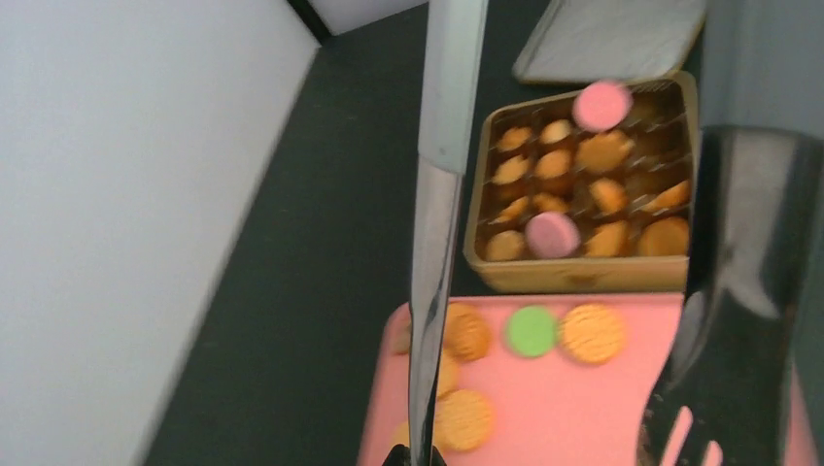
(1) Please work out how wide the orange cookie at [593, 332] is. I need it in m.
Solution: Somewhere near 0.048 m.
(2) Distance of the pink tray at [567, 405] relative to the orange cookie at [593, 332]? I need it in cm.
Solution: Just about 5.9 cm.
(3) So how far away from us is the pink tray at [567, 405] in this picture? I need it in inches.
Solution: I'd estimate 12.7 in.
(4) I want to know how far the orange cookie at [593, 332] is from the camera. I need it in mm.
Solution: Its depth is about 331 mm.
